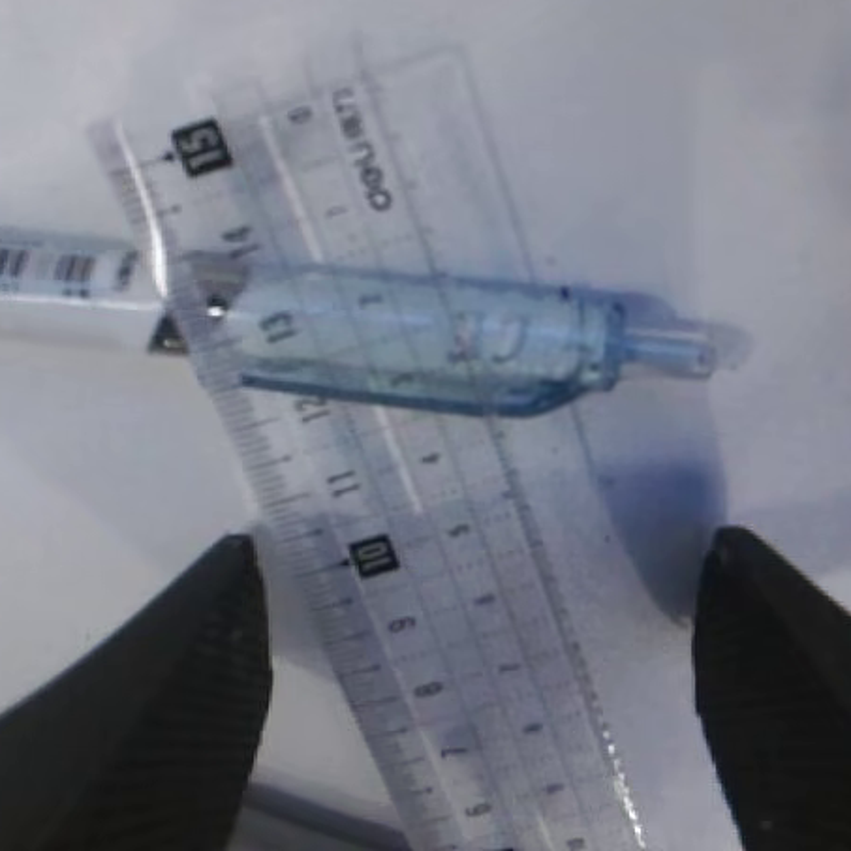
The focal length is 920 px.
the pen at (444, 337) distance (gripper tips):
3.4 centimeters
